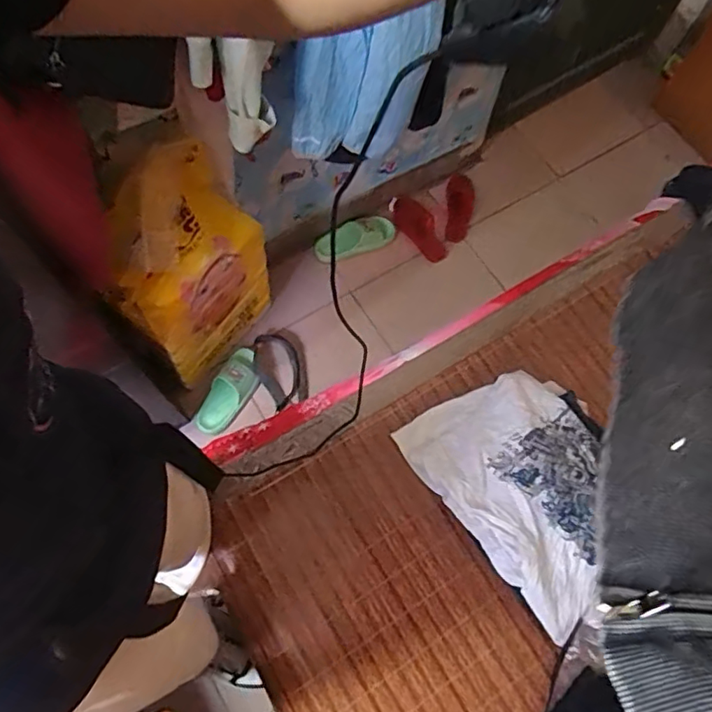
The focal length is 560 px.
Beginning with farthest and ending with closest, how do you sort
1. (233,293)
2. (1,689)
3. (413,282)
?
1. (413,282)
2. (233,293)
3. (1,689)

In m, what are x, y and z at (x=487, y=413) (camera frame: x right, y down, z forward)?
(0.243, 0.107, 1.043)

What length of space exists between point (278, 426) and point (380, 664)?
1.467ft

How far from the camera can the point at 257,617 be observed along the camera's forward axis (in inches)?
36.77

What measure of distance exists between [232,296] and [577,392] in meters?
0.767

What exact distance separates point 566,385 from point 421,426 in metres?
0.297

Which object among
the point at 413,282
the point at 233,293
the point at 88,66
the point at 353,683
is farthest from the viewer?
the point at 413,282

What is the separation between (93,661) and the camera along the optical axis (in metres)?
0.439

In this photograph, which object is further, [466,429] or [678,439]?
[466,429]

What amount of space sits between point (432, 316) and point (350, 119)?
2.099ft

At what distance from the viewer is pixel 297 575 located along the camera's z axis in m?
0.947

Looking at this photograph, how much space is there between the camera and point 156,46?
717 mm

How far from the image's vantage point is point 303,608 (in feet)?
3.048

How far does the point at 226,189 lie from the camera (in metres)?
1.149

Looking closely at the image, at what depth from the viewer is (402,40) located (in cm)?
85.7

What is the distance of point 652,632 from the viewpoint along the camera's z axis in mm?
233

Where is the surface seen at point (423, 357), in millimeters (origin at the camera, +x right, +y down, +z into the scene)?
(135, 2, 1124)

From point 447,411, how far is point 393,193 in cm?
84.5

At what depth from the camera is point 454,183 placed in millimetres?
1732

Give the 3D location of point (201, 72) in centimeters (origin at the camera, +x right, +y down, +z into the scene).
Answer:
(-21.0, -38.7, 76.8)

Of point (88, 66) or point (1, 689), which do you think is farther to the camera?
point (88, 66)

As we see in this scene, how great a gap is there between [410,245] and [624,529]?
1.422 meters
